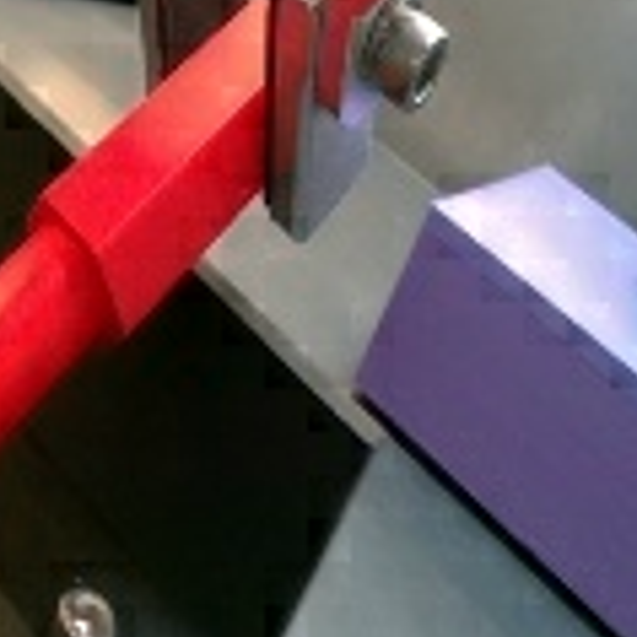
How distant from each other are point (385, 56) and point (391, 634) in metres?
0.114

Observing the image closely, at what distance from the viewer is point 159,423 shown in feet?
0.489

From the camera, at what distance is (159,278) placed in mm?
129

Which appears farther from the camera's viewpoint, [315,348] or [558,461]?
[315,348]

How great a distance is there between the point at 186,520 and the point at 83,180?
0.051m

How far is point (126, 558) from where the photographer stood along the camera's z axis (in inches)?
6.00

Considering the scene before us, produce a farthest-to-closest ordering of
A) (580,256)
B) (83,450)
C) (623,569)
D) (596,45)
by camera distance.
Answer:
(596,45), (580,256), (623,569), (83,450)

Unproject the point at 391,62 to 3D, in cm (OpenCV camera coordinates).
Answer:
(1.0, -2.6, 11.6)

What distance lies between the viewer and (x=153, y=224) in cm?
12.4

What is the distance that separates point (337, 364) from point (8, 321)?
17.5 cm

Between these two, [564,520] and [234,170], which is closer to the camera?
[234,170]

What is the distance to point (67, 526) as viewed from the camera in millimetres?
150

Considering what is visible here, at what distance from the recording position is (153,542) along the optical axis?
152 mm

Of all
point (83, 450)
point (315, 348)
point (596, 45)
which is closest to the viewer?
point (83, 450)

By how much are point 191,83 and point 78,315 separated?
0.034 meters

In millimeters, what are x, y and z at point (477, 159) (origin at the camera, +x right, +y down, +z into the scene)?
(100, -77, 555)

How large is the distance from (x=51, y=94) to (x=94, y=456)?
7.64 inches

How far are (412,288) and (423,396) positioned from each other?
0.025 m

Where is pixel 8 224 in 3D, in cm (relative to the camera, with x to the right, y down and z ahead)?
(-6.1, -1.4, 15.8)

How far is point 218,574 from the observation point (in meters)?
0.148

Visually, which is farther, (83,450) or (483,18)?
(483,18)

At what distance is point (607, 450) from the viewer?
0.244 metres

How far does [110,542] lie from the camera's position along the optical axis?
6.03 inches
